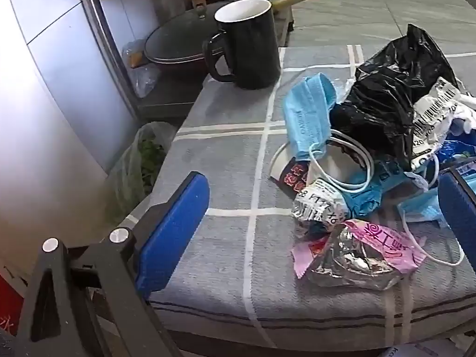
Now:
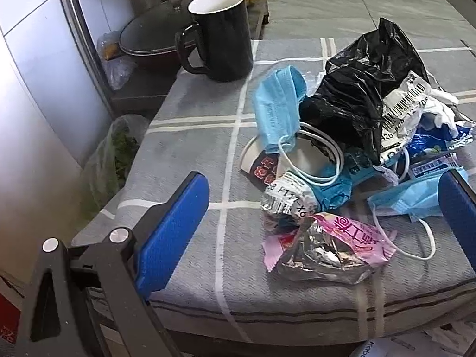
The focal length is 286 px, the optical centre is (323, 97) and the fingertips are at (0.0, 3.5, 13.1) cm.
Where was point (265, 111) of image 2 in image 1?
[295, 118]
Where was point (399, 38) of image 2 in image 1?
[427, 44]
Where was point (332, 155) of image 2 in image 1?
[362, 161]
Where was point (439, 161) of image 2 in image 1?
[467, 167]
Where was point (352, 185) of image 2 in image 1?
[381, 192]
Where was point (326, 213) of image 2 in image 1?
[357, 220]
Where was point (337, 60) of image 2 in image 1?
[367, 67]
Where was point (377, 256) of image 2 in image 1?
[407, 262]
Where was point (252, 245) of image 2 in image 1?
[281, 251]
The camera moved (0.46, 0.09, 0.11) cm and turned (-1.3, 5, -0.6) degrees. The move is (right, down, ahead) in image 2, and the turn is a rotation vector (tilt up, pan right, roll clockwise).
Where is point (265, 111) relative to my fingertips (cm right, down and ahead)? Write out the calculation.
In image 1: (295, 118)
Lens distortion: small
With the camera's turn undone = (295, 118) rotated by (1.3, -5, 0.6) degrees = (269, 111)
Shift in x = 269 - 265 = 4 px, too small to triangulate
Depth ≈ 26.7 cm
Right of the camera ≈ -5.6 cm
Down from the camera ≈ 1.3 cm
Offset = (right, down, depth) - fingertips = (-5.6, 1.3, 26.7) - (0.0, 3.5, 13.1) = (-5.6, -2.2, 13.6) cm
Is that point where the fingertips would close? no
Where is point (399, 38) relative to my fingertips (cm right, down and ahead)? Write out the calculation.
In image 1: (427, 44)
Lens distortion: small
With the camera's turn undone = (427, 44) rotated by (1.3, -5, 0.6) degrees = (400, 40)
Shift in y = 40 - 38 = 2 px, too small to triangulate
Depth ≈ 24.6 cm
Right of the camera ≈ 6.8 cm
Down from the camera ≈ -5.3 cm
Offset = (right, down, depth) - fingertips = (6.8, -5.3, 24.6) - (0.0, 3.5, 13.1) = (6.8, -8.8, 11.5) cm
Is that point where the fingertips would close? no
